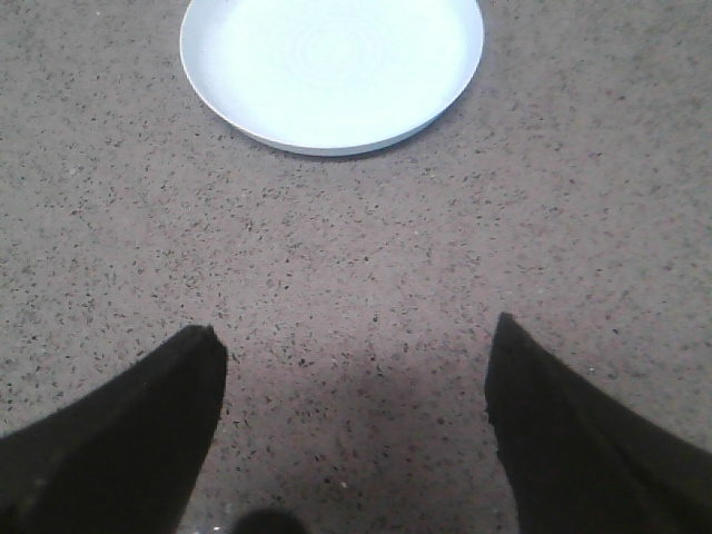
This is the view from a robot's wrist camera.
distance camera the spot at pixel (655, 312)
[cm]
26.6 centimeters from the camera.
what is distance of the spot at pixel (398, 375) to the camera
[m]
It's about 0.255 meters away.
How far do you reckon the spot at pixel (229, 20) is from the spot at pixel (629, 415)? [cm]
I'd say 35.1 centimeters.
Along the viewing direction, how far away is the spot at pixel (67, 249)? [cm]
Depth: 29.2 centimeters.
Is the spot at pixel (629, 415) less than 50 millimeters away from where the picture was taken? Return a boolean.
False
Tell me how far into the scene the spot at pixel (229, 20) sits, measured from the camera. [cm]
Looks like 36.2 centimeters.
